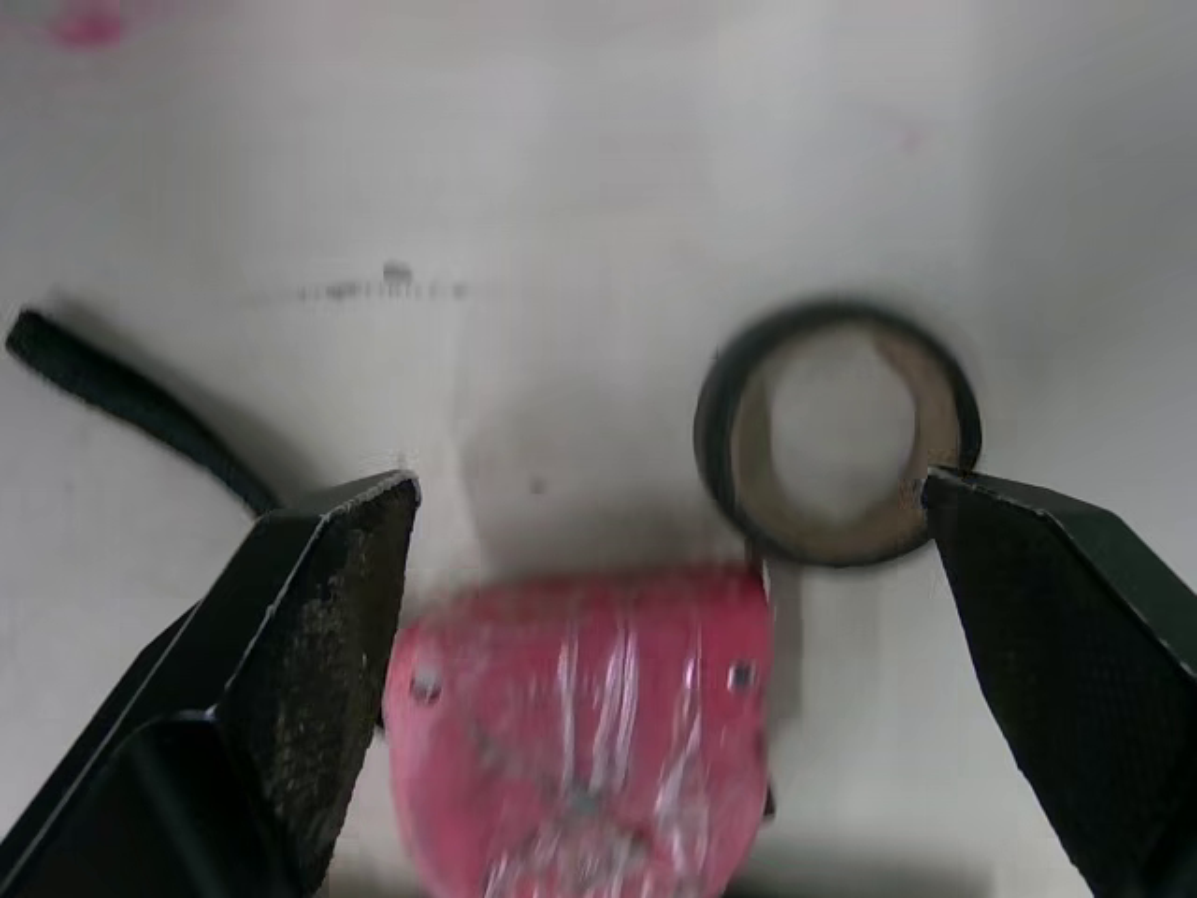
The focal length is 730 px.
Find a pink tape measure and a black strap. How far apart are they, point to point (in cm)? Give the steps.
Pink tape measure: pixel (582, 721), depth ≈ 10.6 cm
Black strap: pixel (131, 401), depth ≈ 10.5 cm
Offset in the image plane ≈ 8.0 cm
Depth offset = 10.6 - 10.5 = 0.1 cm
Distance = √(offset in the image plane² + depth offset²) = √(8.0² + 0.1²) = 8.0 cm
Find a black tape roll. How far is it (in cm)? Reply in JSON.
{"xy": [835, 433], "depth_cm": 11.4}
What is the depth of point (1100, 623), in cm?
6.5
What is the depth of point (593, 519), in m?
0.115
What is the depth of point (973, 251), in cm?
11.1
